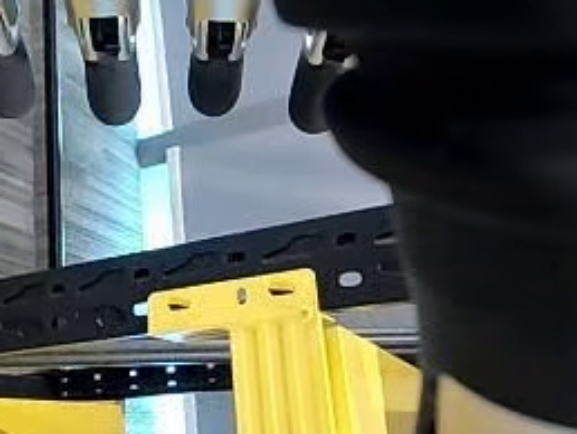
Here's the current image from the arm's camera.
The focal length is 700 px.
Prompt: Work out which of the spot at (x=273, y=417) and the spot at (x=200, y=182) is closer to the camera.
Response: The nearer one is the spot at (x=273, y=417).

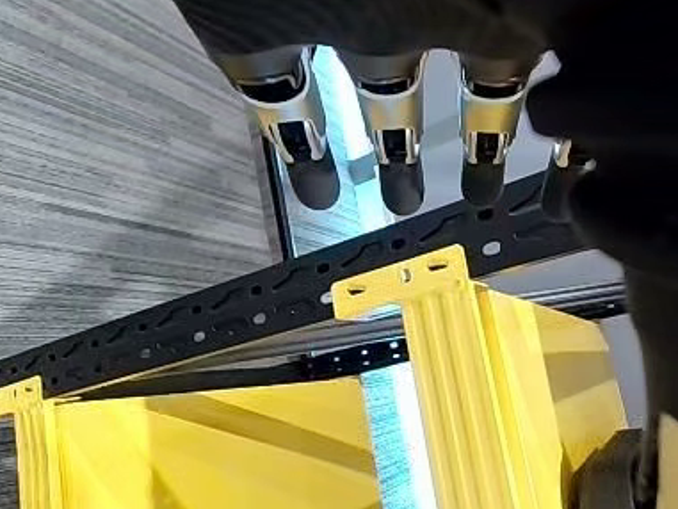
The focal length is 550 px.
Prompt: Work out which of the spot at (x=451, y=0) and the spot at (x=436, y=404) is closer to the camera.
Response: The nearer one is the spot at (x=451, y=0).

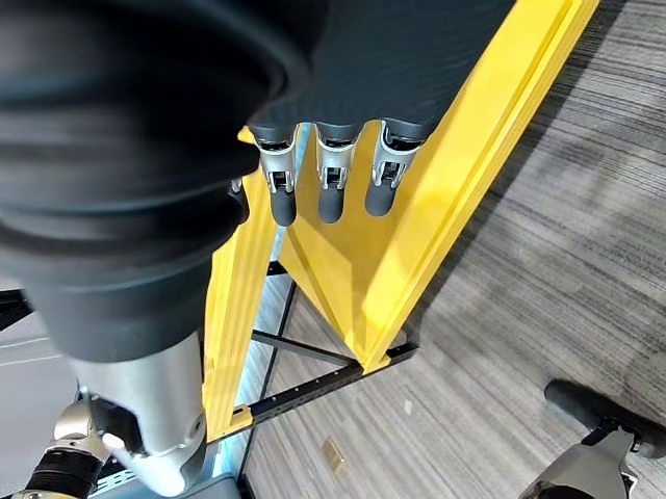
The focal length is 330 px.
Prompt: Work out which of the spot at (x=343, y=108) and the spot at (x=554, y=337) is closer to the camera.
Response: The nearer one is the spot at (x=343, y=108).

